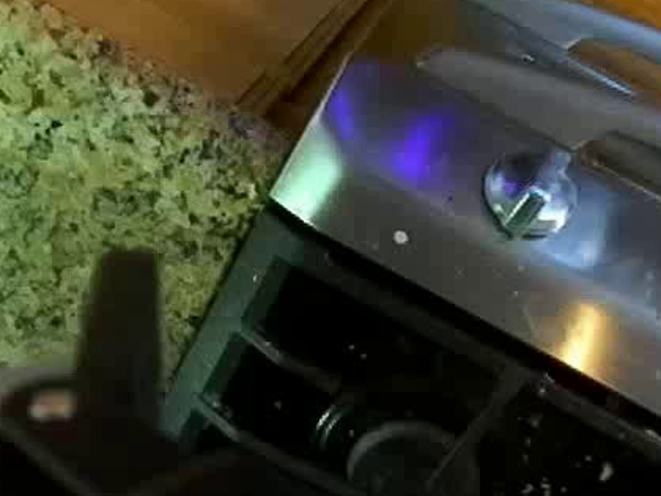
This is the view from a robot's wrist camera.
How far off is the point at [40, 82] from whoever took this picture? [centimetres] The range from the camera to the point at [40, 82] is 66.3 cm.
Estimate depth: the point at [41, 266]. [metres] Measured from the camera, the point at [41, 266] is 0.701 m away.
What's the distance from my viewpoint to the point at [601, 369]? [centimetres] The camera is separated from the point at [601, 369] by 65.5 cm.
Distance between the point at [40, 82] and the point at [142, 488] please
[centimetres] The Euclidean distance from the point at [40, 82] to the point at [142, 488] measures 60.0 cm.
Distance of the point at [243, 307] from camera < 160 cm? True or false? True.
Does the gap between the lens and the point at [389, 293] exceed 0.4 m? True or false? True.
